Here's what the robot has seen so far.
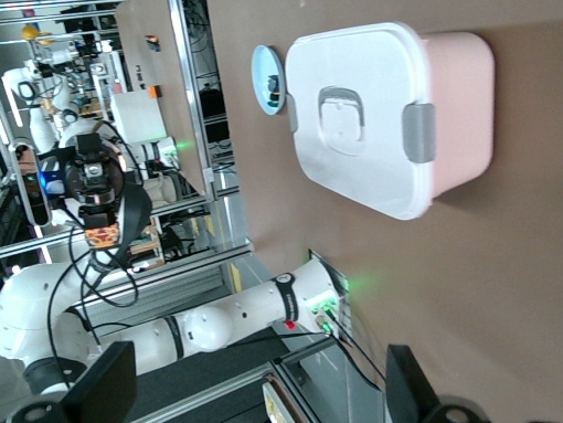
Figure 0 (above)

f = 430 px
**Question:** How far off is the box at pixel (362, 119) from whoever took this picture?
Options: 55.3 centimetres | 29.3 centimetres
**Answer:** 55.3 centimetres

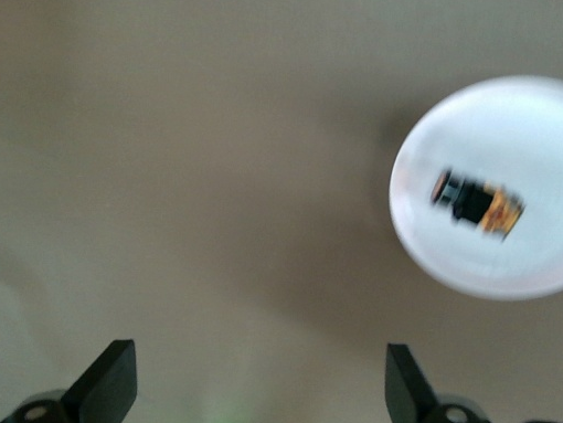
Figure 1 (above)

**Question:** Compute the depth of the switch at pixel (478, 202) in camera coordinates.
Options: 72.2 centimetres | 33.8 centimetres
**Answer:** 33.8 centimetres

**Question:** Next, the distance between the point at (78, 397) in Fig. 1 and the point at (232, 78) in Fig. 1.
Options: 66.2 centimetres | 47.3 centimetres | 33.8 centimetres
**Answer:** 33.8 centimetres

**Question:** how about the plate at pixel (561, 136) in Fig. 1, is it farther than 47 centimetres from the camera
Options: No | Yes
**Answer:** No

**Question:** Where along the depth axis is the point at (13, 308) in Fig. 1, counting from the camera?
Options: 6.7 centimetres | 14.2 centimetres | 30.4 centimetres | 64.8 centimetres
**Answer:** 64.8 centimetres

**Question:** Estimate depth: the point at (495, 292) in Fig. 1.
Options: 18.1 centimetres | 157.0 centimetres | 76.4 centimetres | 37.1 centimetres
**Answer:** 37.1 centimetres

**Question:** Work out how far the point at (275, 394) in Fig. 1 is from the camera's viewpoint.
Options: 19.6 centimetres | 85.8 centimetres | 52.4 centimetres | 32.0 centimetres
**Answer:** 52.4 centimetres

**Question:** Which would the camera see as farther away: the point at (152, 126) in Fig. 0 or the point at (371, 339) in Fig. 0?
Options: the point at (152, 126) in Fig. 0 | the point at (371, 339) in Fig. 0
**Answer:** the point at (152, 126) in Fig. 0

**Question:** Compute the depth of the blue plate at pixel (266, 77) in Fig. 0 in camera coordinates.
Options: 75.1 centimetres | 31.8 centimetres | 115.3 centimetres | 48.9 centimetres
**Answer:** 115.3 centimetres

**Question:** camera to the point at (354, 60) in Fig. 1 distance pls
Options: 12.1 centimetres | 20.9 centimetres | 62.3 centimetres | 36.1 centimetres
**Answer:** 36.1 centimetres

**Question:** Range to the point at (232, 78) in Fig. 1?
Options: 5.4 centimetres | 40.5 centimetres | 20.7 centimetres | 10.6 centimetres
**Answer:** 40.5 centimetres

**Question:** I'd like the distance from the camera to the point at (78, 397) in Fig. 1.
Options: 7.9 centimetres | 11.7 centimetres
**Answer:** 11.7 centimetres

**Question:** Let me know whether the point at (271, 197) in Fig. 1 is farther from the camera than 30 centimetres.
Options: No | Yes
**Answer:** Yes

